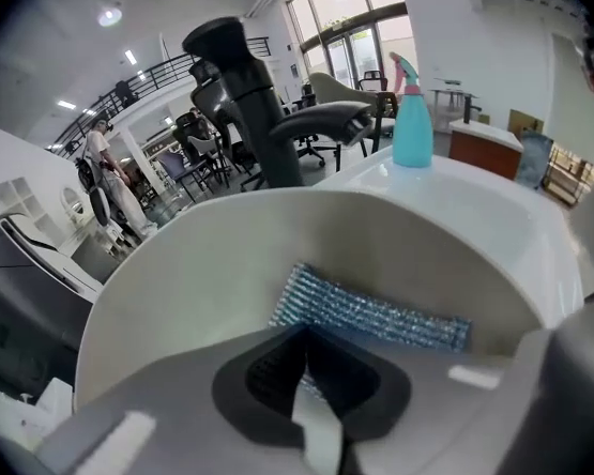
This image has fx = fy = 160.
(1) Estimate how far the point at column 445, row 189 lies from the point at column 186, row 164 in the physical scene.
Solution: 3.071 m
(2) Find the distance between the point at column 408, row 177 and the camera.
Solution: 0.254 m
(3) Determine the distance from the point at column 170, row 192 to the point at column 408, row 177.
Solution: 5.019 m
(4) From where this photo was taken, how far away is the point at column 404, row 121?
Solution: 0.232 m
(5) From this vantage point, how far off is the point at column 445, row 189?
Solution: 0.206 m
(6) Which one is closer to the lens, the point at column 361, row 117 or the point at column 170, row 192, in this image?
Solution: the point at column 361, row 117
